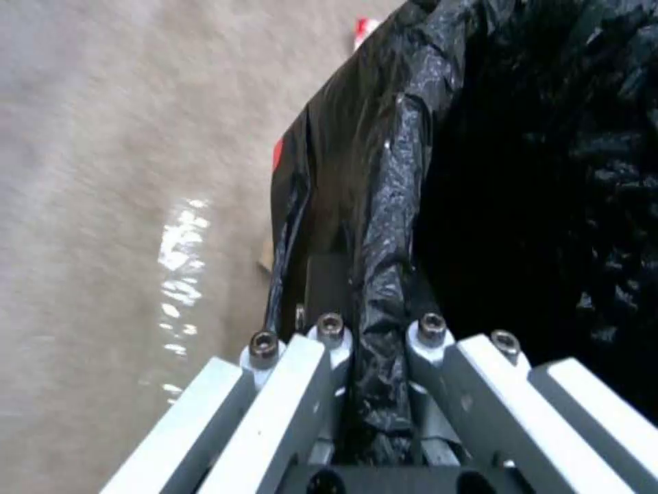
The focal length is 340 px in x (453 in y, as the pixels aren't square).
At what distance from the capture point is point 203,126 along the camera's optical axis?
1.537 ft

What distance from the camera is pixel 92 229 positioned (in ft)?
1.16

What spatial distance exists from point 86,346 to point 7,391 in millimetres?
57

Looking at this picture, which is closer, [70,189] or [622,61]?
[622,61]

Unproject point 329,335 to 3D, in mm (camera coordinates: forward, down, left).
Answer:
(94, 19, 1)

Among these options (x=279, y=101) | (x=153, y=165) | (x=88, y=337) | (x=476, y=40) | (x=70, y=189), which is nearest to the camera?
(x=476, y=40)

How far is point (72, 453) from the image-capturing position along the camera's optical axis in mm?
282

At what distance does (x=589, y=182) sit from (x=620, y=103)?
0.03 metres

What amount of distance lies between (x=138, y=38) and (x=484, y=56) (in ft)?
1.65

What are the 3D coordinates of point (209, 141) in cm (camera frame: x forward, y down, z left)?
(46.3, -10.8, 16.9)

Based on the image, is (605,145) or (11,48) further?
(11,48)

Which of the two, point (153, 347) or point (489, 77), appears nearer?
point (489, 77)

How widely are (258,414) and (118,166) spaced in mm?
412

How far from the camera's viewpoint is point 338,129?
144 millimetres

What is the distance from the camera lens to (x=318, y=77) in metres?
0.62

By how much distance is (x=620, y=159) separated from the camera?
6.65 inches

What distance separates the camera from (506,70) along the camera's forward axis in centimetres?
15.6

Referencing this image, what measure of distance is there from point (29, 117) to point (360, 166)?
437 millimetres

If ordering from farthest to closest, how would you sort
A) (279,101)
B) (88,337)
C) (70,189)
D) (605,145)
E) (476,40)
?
(279,101) → (70,189) → (88,337) → (605,145) → (476,40)

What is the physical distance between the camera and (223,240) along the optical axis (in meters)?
0.42

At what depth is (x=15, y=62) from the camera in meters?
0.39

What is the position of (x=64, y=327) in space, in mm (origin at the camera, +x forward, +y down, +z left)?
(312, 58, 252)

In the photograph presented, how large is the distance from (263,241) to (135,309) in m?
0.16
